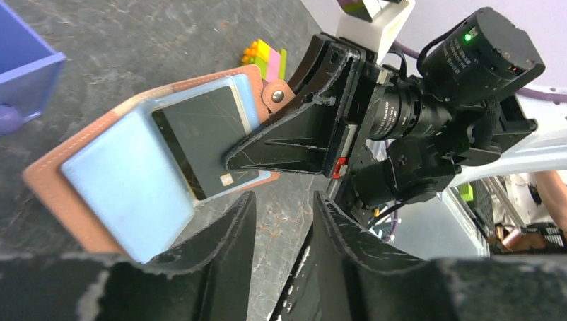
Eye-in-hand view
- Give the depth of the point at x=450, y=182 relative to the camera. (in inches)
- The depth is 15.2in.
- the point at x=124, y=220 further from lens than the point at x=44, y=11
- no
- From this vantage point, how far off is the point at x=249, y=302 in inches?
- It's about 11.7in away.
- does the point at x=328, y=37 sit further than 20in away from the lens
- no
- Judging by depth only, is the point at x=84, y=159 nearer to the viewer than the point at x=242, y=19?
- yes
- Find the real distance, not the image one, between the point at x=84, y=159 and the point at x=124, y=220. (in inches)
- I get 1.8in.
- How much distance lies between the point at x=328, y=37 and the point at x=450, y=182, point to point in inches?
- Close to 10.5in.
